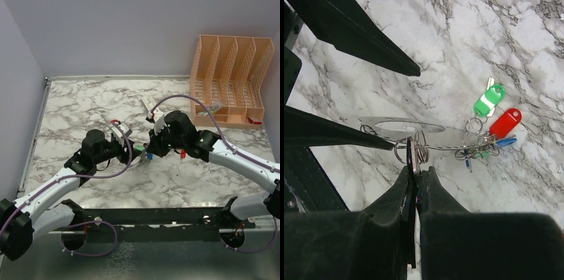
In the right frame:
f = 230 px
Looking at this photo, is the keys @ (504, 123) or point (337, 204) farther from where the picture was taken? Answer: Point (337, 204).
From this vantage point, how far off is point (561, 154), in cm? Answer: Roughly 27.6 cm.
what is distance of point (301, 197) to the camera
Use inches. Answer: Roughly 14.7 in.
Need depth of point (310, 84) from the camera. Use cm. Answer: Roughly 37.6 cm.
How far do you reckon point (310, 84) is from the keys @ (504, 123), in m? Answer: Roughly 0.309 m.
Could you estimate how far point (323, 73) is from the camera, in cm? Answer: Roughly 37.0 cm.
